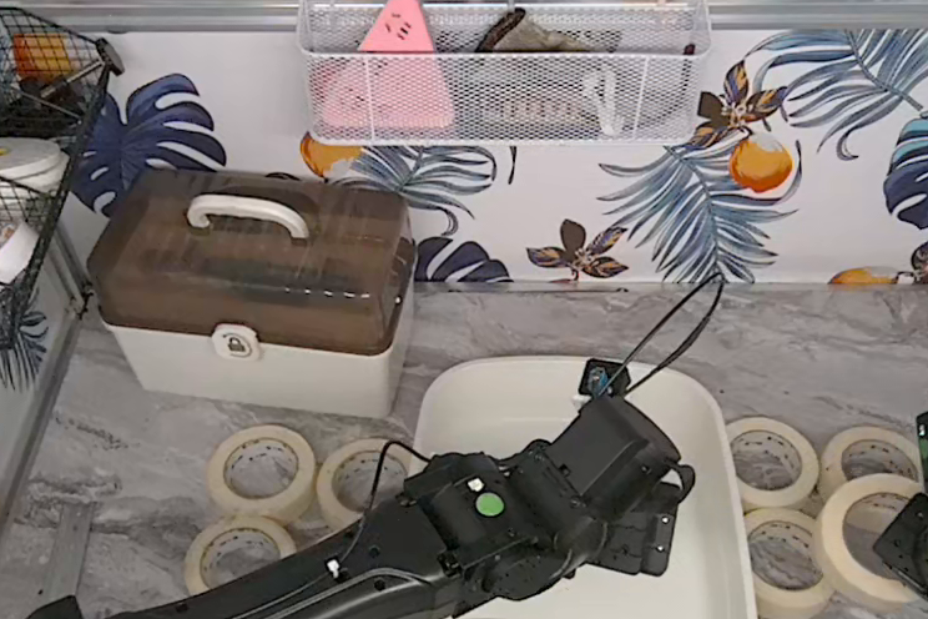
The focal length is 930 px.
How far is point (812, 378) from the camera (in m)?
1.148
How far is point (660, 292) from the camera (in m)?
1.263
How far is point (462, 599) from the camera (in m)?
0.513
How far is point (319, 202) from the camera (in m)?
1.018
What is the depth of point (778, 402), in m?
1.121
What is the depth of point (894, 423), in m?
1.094
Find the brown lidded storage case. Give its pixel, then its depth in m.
(294, 296), 1.009 m
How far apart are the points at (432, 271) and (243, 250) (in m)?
0.337
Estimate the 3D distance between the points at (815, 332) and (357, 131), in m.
0.641
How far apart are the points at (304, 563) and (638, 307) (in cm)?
81.9
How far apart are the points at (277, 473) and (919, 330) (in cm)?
82.1
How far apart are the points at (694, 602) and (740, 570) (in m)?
0.086
